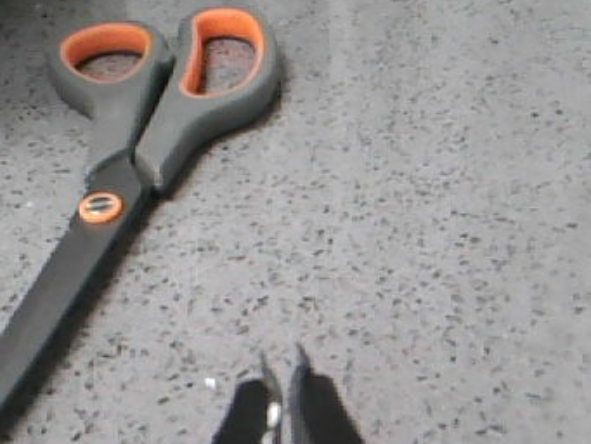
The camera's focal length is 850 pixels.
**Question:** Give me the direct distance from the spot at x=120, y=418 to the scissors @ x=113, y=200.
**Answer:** That's roughly 6.7 cm.

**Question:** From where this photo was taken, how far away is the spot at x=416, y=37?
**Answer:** It's roughly 31.7 cm from the lens.

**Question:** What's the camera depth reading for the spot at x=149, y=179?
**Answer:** It's 23.6 cm away.

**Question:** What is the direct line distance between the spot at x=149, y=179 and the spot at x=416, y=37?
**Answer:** The distance is about 13.1 cm.

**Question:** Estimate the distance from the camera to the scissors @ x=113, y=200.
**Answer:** 22.4 cm.

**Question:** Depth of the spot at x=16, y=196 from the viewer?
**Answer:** The depth is 24.2 cm.

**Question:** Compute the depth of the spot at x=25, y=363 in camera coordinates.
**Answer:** Around 18.2 cm.

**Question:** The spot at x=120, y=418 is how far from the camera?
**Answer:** The camera is 17.7 cm from the spot at x=120, y=418.

